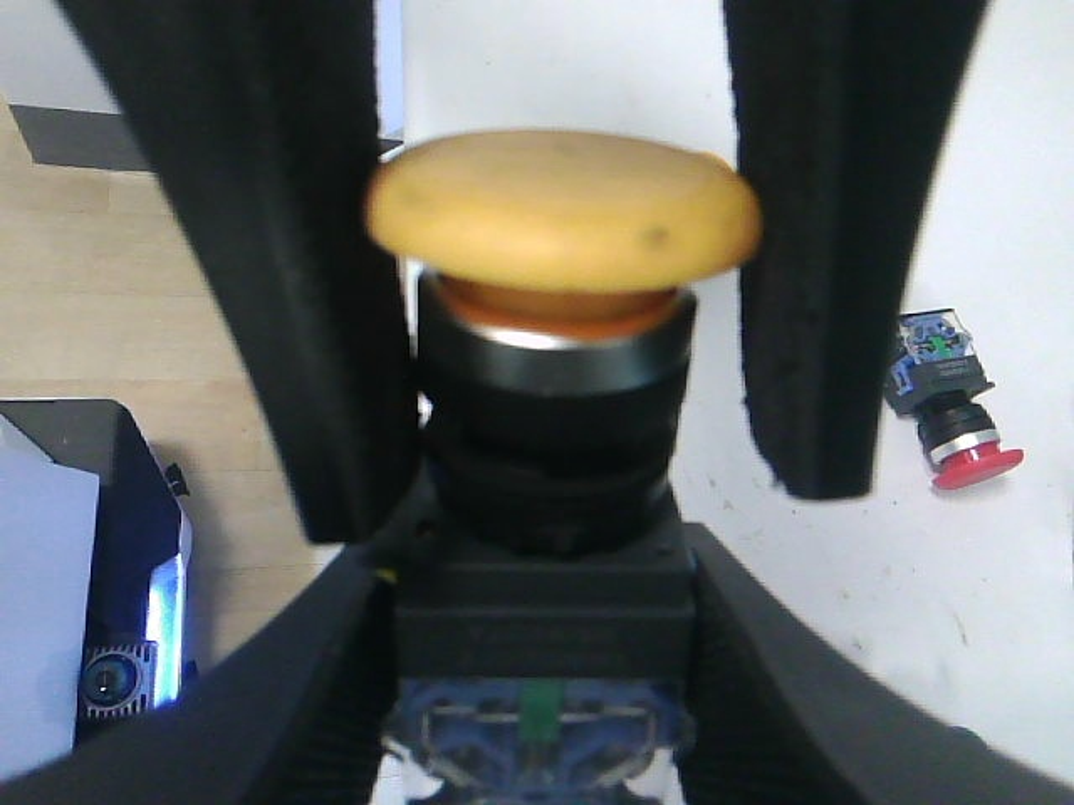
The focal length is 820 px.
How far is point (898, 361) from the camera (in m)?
0.39
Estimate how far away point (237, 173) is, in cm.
6.1
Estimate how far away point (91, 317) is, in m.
1.11
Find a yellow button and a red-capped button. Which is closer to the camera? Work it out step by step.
Yellow button: at (527, 210), depth ≈ 6.9 cm
Red-capped button: at (982, 462), depth ≈ 36.0 cm
Depths: 6.9 < 36.0
Closer: yellow button
